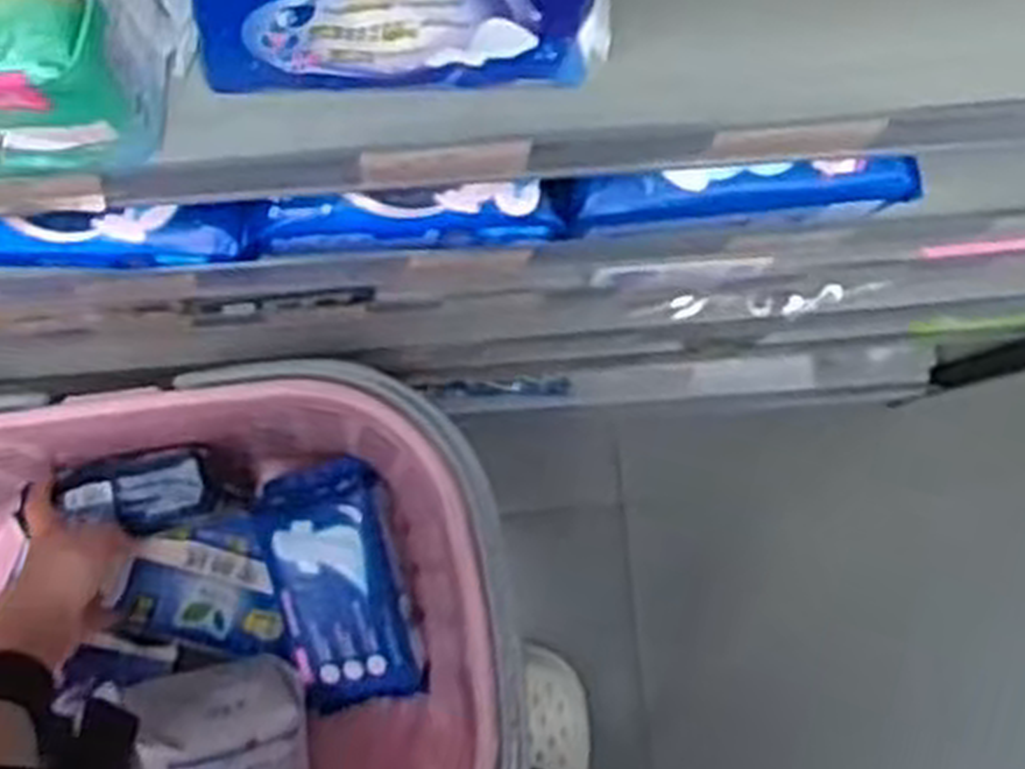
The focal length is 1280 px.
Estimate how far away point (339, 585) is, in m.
0.84
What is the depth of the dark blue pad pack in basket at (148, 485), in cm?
81.5
